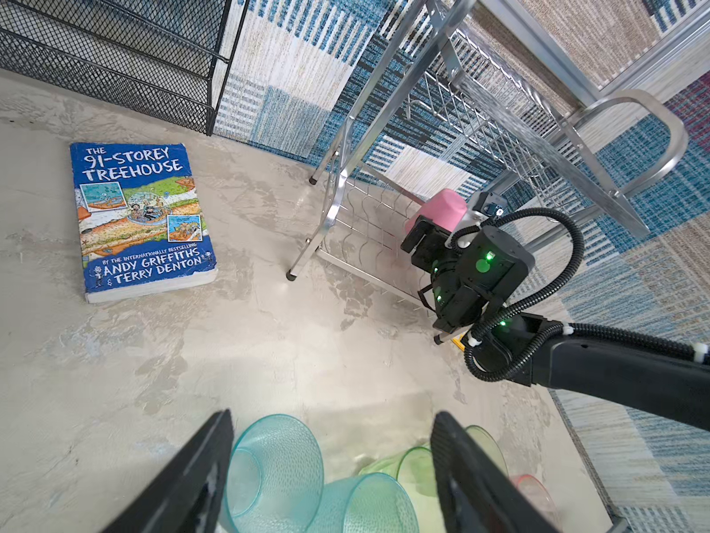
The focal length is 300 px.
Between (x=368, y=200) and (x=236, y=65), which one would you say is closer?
(x=236, y=65)

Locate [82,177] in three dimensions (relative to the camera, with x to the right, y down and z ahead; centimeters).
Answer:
(-32.0, -9.8, 32.2)

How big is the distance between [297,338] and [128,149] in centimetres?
32.5

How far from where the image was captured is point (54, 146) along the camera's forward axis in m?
0.34

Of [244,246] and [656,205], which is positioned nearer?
[244,246]

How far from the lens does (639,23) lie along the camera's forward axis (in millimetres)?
596

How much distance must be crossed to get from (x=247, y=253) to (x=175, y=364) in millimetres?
171

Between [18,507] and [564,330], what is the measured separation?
522 mm

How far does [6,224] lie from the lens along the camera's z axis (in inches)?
10.97

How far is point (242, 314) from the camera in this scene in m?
0.39

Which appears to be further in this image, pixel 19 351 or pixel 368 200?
pixel 368 200

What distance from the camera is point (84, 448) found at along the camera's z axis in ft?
0.80

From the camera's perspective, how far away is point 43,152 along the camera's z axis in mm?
330

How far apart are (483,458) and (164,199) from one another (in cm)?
41.8

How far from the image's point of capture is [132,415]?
0.897 feet

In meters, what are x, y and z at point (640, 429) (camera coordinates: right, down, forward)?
(0.563, 0.301, 0.651)

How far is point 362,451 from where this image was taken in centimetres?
39.4

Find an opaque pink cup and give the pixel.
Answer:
[440,210]
